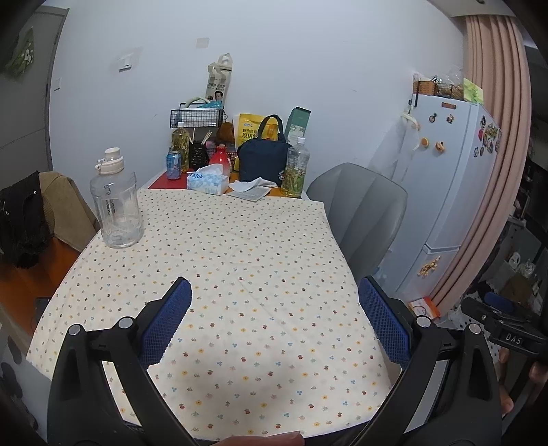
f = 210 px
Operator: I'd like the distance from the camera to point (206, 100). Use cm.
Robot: Looks like 89.0 centimetres.
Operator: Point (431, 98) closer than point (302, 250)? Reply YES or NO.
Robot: NO.
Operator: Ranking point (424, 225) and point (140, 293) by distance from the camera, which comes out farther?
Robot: Looks like point (424, 225).
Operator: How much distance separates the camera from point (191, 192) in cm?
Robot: The camera is 70.7 centimetres from point (191, 192).
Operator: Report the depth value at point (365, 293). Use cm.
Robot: 10.1 centimetres.
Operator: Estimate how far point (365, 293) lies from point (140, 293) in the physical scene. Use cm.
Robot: I get 38.6 centimetres.
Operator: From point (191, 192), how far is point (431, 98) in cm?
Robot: About 137.9 centimetres apart.
